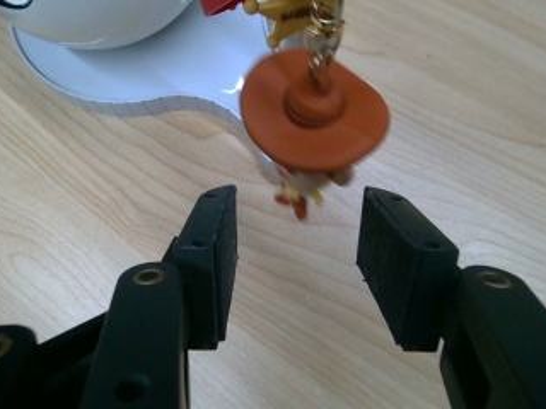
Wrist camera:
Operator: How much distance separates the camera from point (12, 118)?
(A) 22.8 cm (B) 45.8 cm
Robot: A
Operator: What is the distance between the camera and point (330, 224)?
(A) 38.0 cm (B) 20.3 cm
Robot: B
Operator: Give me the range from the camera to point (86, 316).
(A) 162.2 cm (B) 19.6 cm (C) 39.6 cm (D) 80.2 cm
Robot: B
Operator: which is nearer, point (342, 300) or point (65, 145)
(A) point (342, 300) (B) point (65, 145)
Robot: A
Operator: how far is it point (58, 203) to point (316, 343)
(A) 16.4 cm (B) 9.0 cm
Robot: A
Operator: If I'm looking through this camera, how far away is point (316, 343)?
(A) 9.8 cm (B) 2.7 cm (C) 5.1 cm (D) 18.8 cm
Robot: D
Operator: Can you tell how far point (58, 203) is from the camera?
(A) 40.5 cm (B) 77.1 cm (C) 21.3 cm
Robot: C
